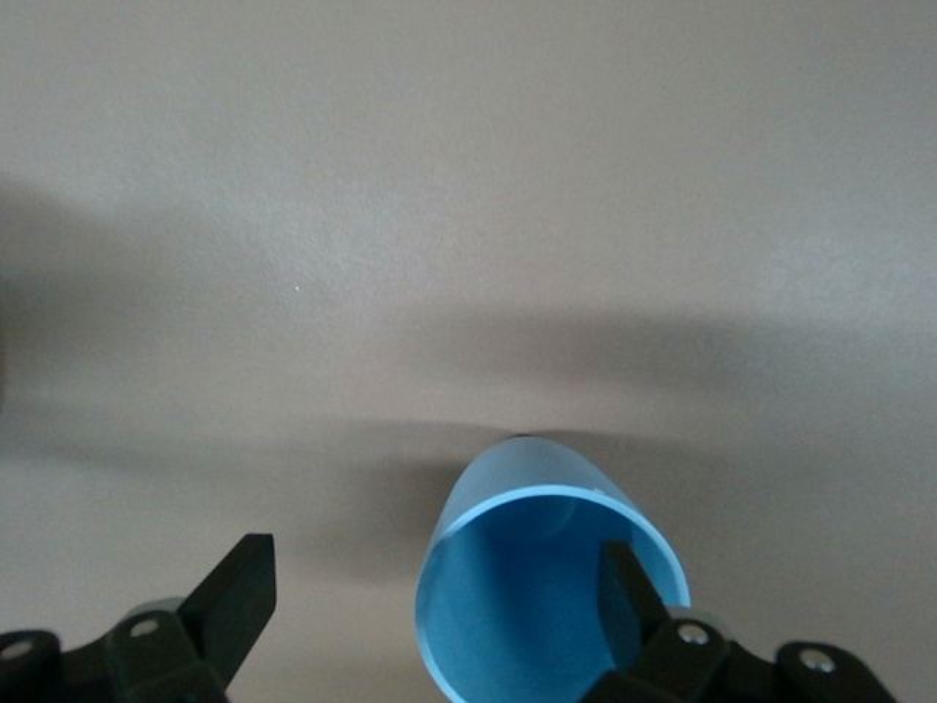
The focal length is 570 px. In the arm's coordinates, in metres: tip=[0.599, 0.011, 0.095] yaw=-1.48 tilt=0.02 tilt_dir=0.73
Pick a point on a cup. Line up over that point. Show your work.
Cup: at (508, 630)
Where the gripper would land: (437, 572)
Offset right in the picture: about 0.022 m
Offset up in the picture: about -0.042 m
Picture right, in the arm's axes = (cos(yaw), sin(yaw)) = (cos(-1.48), sin(-1.48)) = (0.091, -0.996)
Picture up, in the arm's axes = (-sin(yaw), cos(yaw)) = (0.996, 0.091)
Move = offset right * picture right + offset up * picture up = 0.022 * (0.091, -0.996) + (-0.042) * (0.996, 0.091) = (-0.040, -0.026) m
Goal = tip + move = (0.599, 0.011) + (-0.040, -0.026) = (0.559, -0.015) m
Length of the move = sqrt((-0.040)^2 + (-0.026)^2) = 0.048 m
Lined up before moving (within 0.02 m)? 0.048 >= 0.02, so no
